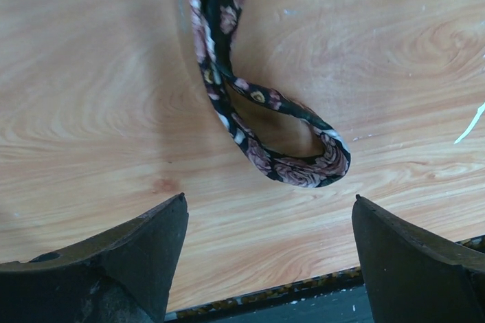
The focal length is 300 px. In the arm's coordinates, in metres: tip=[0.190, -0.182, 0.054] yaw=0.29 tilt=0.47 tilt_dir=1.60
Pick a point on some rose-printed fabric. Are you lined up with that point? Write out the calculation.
Rose-printed fabric: at (308, 172)
Spot straight below the gripper: (260, 163)
Error right in the picture ≈ 0.025 m
Error up in the picture ≈ 0.005 m, ignoring height (the point only appears below the landing spot because of the viewpoint)
Picture right, in the arm's axes = (cos(yaw), sin(yaw)) = (cos(0.29), sin(0.29)) = (0.958, 0.286)
Picture up, in the arm's axes = (-sin(yaw), cos(yaw)) = (-0.286, 0.958)
Move = error right × picture right + error up × picture up = 0.025 × (0.958, 0.286) + 0.005 × (-0.286, 0.958) = (0.023, 0.012) m
Target = tip + move = (0.190, -0.182) + (0.023, 0.012) = (0.213, -0.170) m
Distance to move = √(0.023² + 0.012²) = 0.026 m
Lined up (within 0.02 m)? 0.026 ≥ 0.02, so no
